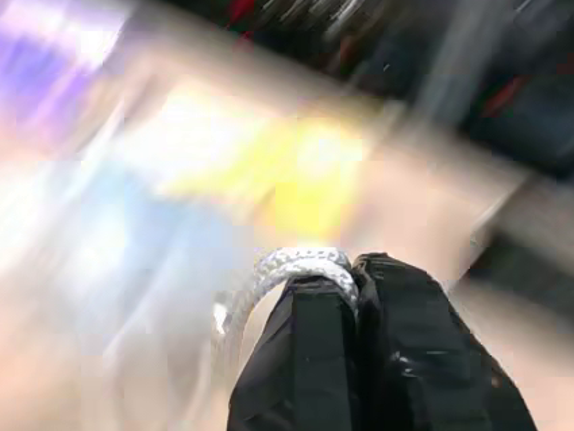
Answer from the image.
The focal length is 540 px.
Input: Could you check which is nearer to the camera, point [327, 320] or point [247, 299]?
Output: point [327, 320]
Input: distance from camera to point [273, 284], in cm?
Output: 9.0 centimetres
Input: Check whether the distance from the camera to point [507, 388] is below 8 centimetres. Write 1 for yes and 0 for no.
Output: 1
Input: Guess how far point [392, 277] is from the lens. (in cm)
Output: 8.0 centimetres
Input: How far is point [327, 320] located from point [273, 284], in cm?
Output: 2.0 centimetres
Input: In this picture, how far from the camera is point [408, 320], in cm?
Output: 7.0 centimetres
